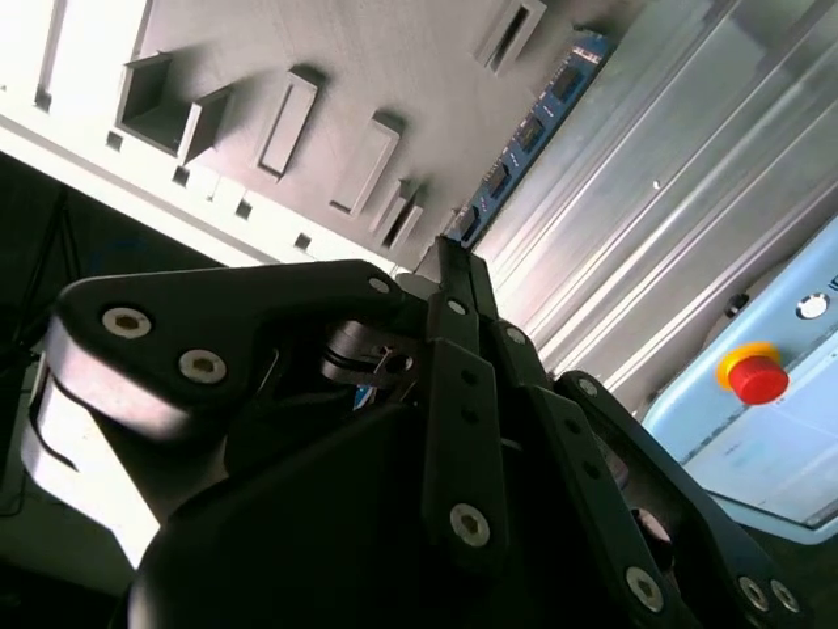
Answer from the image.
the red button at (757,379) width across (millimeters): 30
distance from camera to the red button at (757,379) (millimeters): 293
